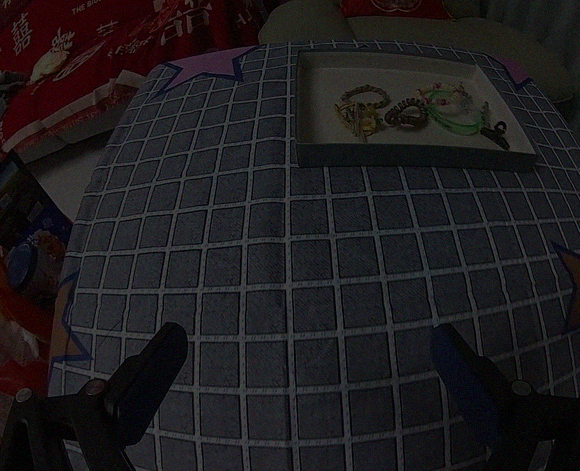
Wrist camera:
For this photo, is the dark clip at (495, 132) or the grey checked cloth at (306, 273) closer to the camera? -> The grey checked cloth
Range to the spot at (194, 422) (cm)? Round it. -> Approximately 18 centimeters
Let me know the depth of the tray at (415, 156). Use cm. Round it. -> Approximately 27 centimeters
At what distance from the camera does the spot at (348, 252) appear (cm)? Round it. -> Approximately 24 centimeters
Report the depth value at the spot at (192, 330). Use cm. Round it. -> Approximately 22 centimeters
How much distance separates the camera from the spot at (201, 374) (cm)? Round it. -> Approximately 20 centimeters
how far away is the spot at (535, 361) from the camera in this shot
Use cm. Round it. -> Approximately 17 centimeters
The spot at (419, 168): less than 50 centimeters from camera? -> Yep
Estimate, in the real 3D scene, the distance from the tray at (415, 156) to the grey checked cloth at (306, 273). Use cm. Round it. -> Approximately 16 centimeters
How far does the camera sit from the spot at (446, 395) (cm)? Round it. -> Approximately 17 centimeters
